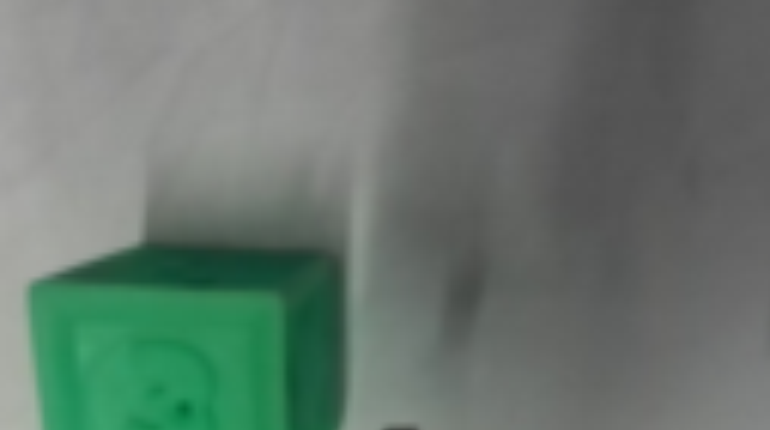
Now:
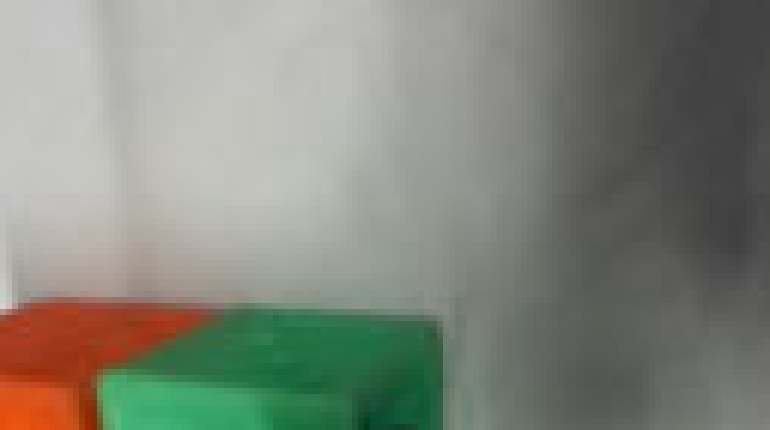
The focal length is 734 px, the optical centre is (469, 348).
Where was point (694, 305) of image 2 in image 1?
hidden
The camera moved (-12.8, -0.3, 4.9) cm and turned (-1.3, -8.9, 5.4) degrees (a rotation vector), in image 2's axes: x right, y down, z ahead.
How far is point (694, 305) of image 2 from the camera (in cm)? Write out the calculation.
Match in image 1: hidden, so can't triangulate
Estimated depth ≈ 17.2 cm
